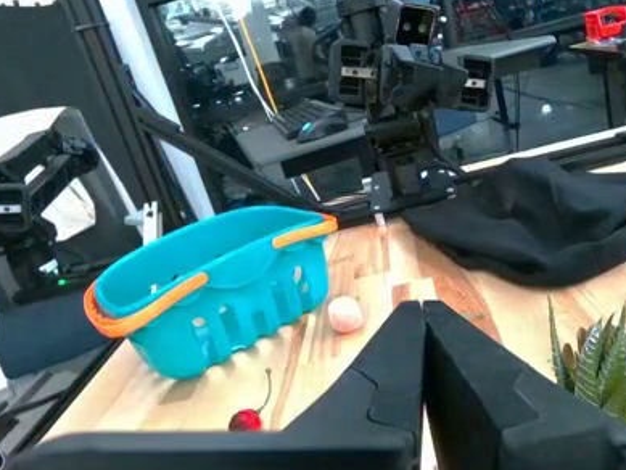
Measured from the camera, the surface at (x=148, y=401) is 48 centimetres away.
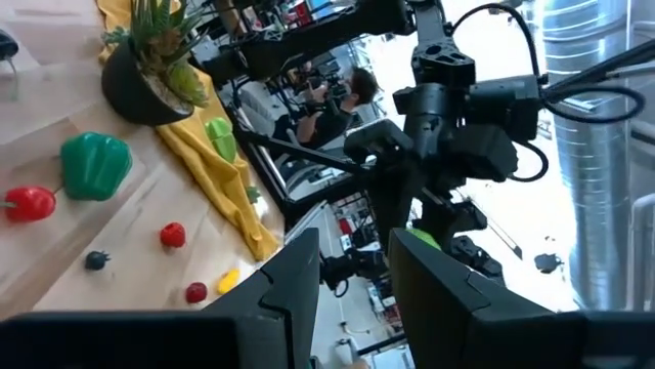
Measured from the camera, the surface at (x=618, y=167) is 257 centimetres away.
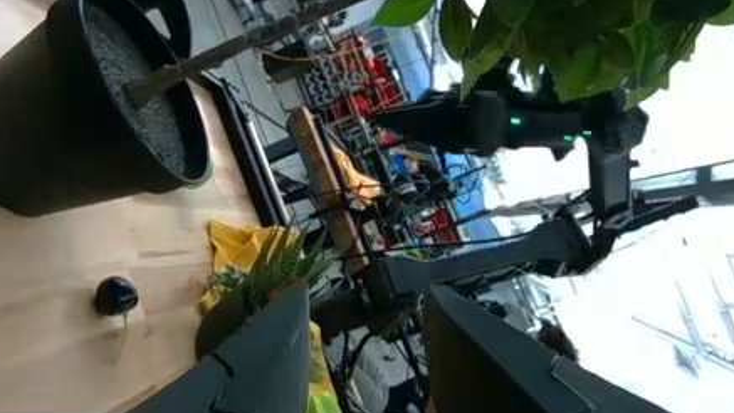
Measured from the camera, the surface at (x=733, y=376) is 374 centimetres away.
